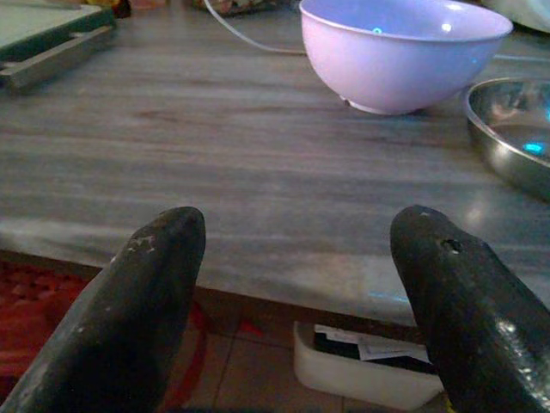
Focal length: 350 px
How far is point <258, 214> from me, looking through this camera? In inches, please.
7.5 in.
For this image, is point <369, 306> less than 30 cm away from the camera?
yes
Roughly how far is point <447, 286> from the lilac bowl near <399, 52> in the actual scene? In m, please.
Just about 0.176 m.
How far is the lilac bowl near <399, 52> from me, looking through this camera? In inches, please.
Close to 8.1 in.
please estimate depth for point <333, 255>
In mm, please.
Roughly 171 mm from the viewpoint.
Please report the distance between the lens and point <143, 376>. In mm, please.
Maybe 62 mm.
